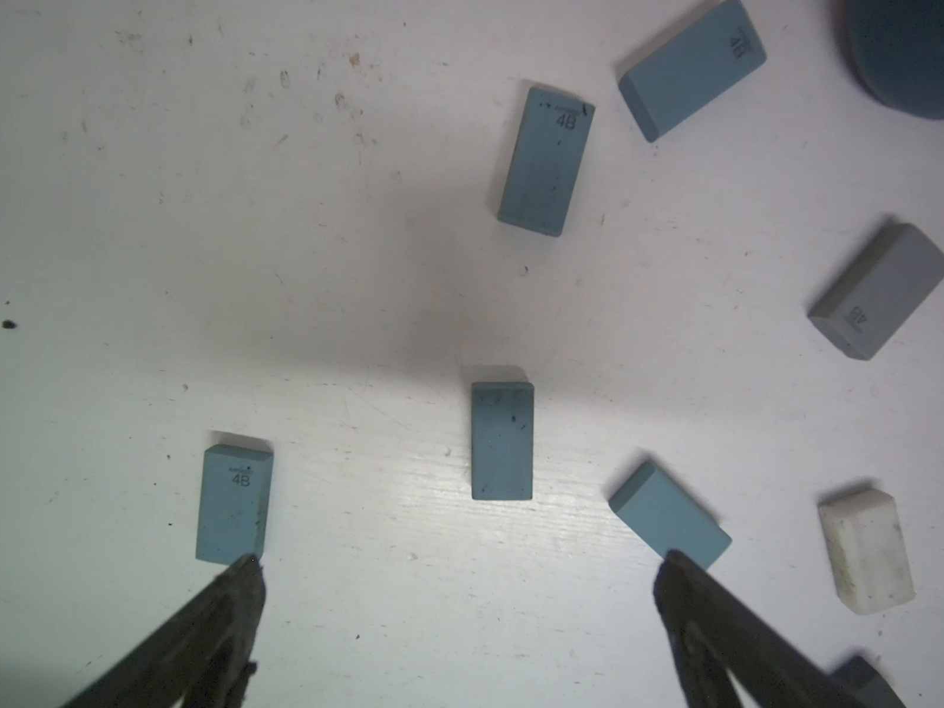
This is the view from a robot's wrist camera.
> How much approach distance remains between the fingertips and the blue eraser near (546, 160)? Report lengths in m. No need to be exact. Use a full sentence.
In the pointing direction, the distance still to close between the jaws and the blue eraser near (546, 160) is 0.10 m.
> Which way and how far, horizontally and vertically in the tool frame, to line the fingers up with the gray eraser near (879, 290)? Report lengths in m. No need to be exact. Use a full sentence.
The alignment correction needed for the gray eraser near (879, 290) in the gripper's own frame is 0.16 m to the right and 0.04 m up.
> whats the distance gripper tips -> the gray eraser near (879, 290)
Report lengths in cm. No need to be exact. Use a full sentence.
Distance from the claw tips to the gray eraser near (879, 290) is estimated at 18 cm.
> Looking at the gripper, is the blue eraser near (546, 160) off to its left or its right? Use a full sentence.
The blue eraser near (546, 160) lies to the gripper's right.
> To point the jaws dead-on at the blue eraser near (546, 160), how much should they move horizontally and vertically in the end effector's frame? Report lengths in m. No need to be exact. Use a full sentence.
In the gripper's frame, pointing the fingers straight at the blue eraser near (546, 160) calls for a shift of 0.03 m to the right and 0.08 m up.
